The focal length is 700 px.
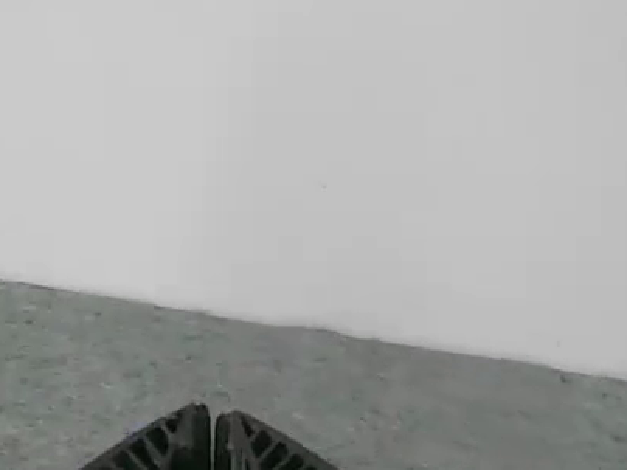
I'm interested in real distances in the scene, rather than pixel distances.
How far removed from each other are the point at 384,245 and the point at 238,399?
0.171 metres

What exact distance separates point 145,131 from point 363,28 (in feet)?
0.561

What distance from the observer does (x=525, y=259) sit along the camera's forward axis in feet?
1.890

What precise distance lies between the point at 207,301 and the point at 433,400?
0.656 feet

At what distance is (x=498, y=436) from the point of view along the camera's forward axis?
520 millimetres

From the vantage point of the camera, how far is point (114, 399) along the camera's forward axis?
18.29 inches

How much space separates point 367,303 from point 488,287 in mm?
100

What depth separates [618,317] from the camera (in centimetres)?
60.4

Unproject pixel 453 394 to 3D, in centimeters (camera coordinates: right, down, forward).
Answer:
(11.1, 12.6, 55.2)

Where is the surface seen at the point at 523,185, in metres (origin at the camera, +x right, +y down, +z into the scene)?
(0.158, -0.037, 0.546)

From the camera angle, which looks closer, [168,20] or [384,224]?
[168,20]

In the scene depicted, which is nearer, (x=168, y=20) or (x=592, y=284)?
(x=168, y=20)

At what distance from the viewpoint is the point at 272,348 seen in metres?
0.555

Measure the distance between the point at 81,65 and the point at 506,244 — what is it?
0.349 metres

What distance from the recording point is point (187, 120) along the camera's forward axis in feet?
1.679

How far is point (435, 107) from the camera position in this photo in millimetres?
516

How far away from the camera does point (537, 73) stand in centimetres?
51.0

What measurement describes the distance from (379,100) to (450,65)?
0.174 ft

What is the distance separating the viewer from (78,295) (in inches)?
21.92

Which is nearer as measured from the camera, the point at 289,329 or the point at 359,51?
the point at 359,51

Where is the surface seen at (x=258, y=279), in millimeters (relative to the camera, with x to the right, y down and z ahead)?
(-45, 37, 573)
